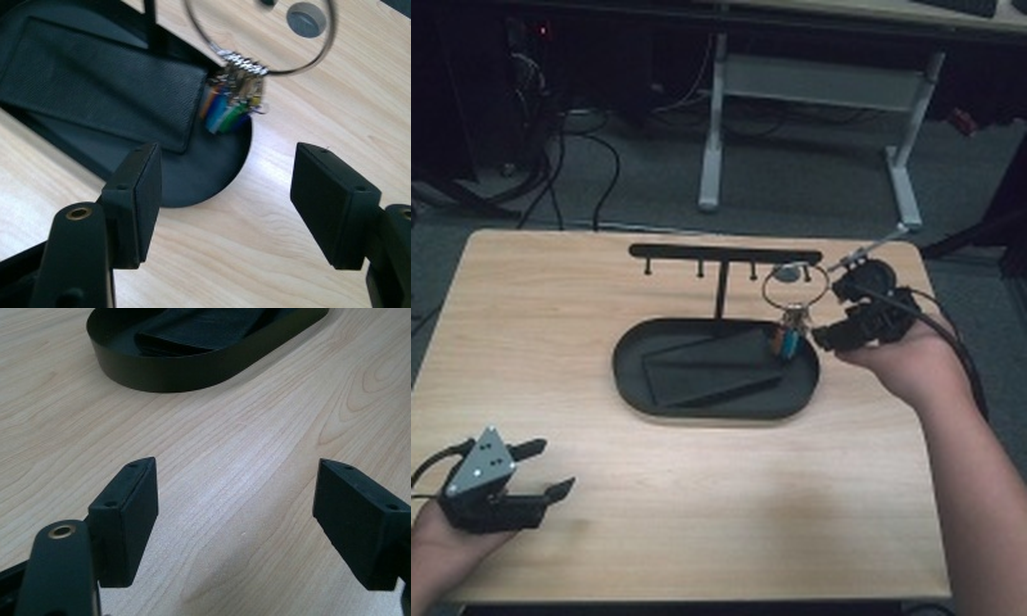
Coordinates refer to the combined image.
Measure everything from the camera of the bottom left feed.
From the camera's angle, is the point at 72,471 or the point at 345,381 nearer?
the point at 72,471

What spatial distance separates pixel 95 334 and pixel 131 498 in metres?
0.234

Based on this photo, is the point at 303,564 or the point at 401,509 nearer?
the point at 401,509

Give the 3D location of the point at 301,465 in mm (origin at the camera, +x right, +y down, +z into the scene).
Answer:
(61, 2, 175)

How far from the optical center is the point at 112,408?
0.218m

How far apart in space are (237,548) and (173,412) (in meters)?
0.116

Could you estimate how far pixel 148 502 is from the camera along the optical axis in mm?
93

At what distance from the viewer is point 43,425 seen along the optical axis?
0.208 meters

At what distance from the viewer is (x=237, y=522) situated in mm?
152

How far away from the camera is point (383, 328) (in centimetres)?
28.7

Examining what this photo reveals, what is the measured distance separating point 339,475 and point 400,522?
0.023 meters

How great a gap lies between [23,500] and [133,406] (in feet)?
0.326

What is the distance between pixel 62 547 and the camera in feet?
0.200

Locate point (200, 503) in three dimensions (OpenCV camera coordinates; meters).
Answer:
(-0.003, 0.024, 0.160)

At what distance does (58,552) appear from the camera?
0.060 meters

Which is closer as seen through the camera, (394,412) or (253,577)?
(253,577)

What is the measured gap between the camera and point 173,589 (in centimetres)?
13.0

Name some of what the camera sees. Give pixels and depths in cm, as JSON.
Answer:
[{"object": "wood grain", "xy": [246, 482], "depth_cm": 16.9}]
